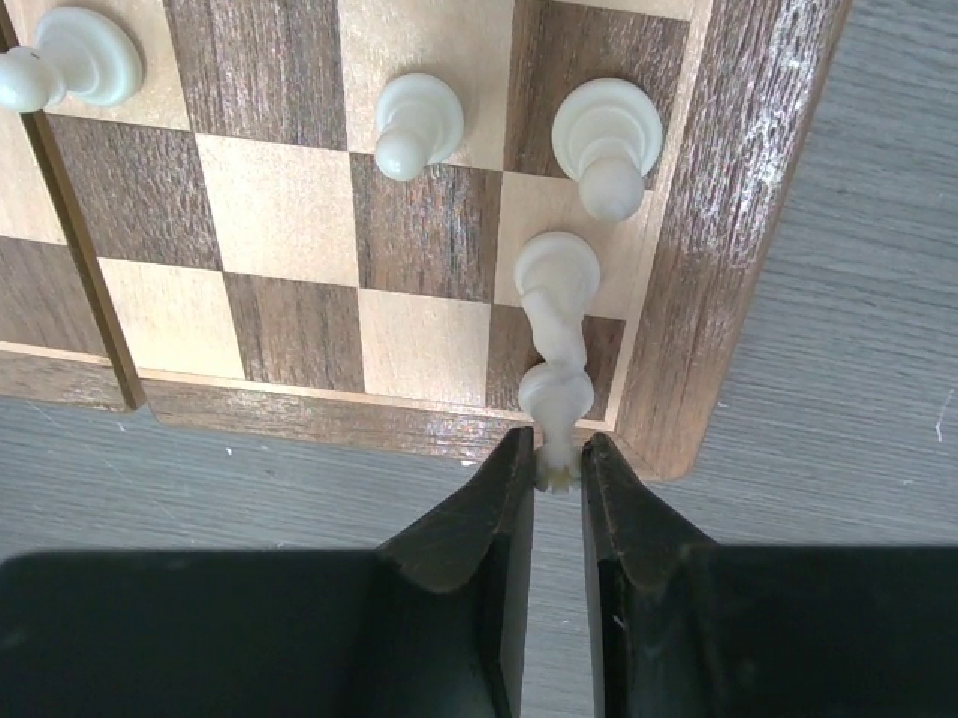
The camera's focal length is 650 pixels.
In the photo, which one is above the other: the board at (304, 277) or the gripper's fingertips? the board at (304, 277)
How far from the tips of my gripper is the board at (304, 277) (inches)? approx. 2.6 inches
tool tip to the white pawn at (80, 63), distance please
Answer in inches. approx. 4.4 inches
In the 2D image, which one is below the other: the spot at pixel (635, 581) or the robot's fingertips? the spot at pixel (635, 581)
